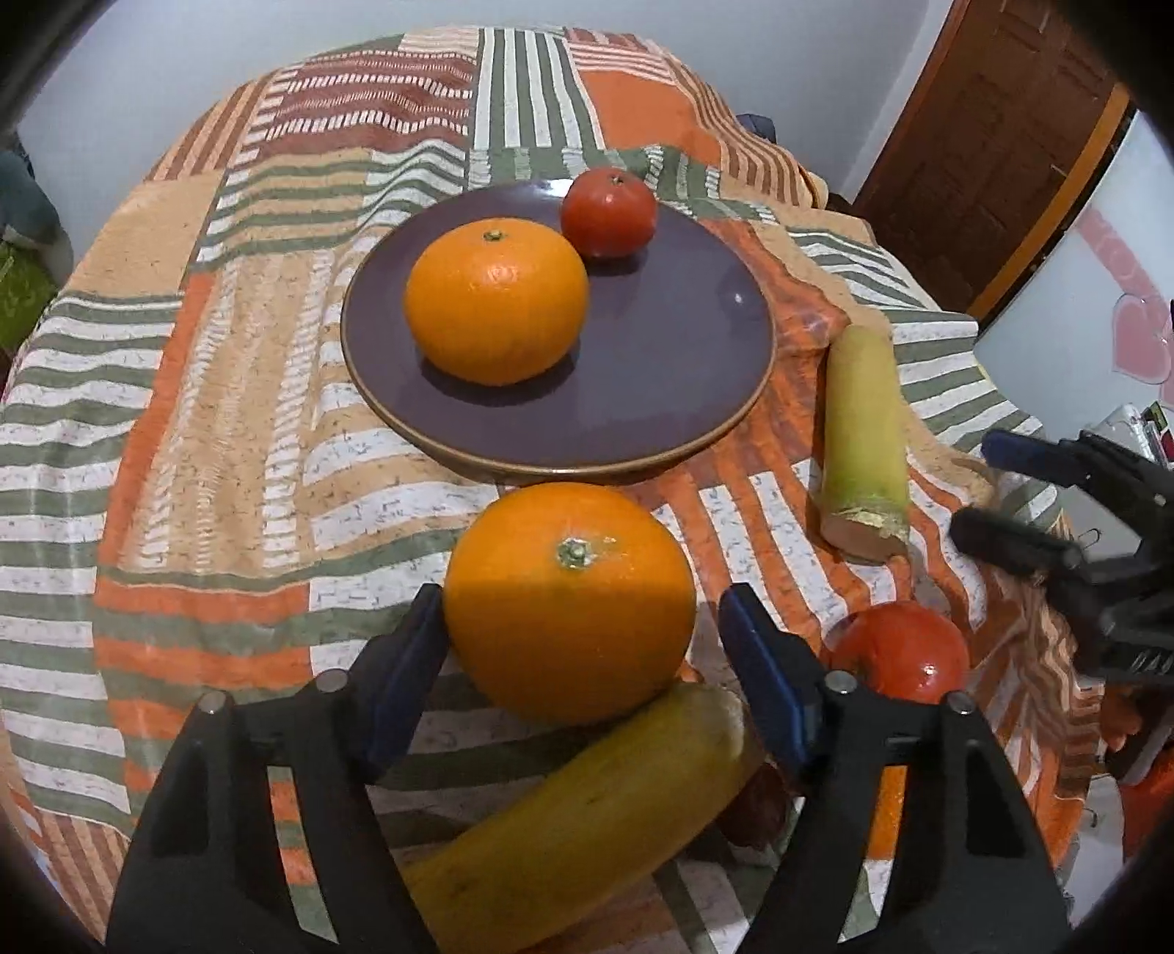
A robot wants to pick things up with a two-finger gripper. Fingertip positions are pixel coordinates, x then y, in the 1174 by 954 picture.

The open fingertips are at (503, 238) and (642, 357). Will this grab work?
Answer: No

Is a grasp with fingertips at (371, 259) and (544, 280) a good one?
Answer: No

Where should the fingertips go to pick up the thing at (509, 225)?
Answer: [[382, 327], [610, 317]]

